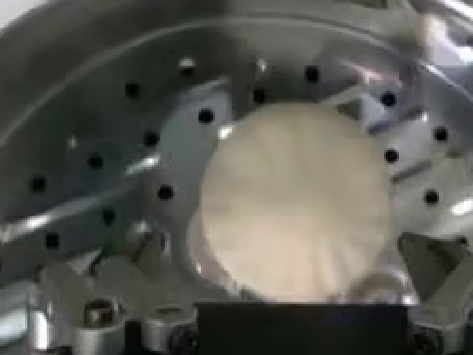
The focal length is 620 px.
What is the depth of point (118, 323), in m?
0.146
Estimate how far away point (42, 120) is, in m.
0.257
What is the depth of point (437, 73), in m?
0.268
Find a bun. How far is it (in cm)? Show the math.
Pixel: (297, 205)
Endpoints: (200, 202), (388, 202)
Size in pixels = 388 - 200 = 188 px
True size ≈ 7.0 cm
Depth = focal length * true size / size in pixels = 620 * 7.0 / 188 = 23.1 cm
